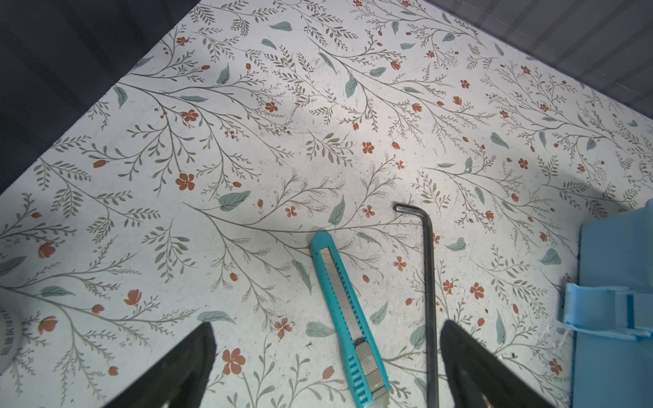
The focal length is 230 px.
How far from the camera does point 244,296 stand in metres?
0.211

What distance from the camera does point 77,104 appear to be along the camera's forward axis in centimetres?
27.1

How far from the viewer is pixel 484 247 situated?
0.903 feet

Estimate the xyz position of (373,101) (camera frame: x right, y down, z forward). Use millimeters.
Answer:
(64, -131, 316)

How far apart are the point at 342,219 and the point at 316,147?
8.8 cm

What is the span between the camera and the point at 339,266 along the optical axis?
0.225m

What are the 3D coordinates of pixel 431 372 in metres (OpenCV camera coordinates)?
(0.100, 0.151, 0.220)

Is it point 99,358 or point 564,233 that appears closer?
point 99,358

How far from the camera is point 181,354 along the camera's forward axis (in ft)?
0.247

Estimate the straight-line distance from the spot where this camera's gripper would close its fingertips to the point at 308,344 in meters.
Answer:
0.134

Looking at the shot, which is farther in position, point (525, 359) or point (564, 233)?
point (564, 233)

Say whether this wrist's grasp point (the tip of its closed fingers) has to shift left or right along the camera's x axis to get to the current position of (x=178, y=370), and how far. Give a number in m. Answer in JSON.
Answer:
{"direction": "left", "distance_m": 0.046}

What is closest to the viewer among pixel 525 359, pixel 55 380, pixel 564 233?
pixel 55 380

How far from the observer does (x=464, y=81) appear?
0.365 meters

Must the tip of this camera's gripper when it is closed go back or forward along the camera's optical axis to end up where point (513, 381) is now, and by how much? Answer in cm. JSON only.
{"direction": "back", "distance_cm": 3.0}

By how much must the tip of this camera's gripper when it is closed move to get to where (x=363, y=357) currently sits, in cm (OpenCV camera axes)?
(3.3, 7.4, 10.7)

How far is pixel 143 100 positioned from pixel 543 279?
0.503m

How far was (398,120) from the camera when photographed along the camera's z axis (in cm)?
31.3

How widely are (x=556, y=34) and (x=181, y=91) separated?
25.00 inches

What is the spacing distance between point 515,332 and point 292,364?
239mm

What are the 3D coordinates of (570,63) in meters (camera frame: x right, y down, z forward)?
(0.474, -0.257, 0.447)

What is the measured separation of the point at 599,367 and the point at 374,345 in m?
0.230

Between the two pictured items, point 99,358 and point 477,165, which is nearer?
point 99,358

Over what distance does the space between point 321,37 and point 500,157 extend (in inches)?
11.98

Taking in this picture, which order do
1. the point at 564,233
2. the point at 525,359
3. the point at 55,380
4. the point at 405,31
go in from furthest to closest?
the point at 405,31
the point at 564,233
the point at 525,359
the point at 55,380

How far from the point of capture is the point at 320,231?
0.236 m

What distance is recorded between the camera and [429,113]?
0.328 m
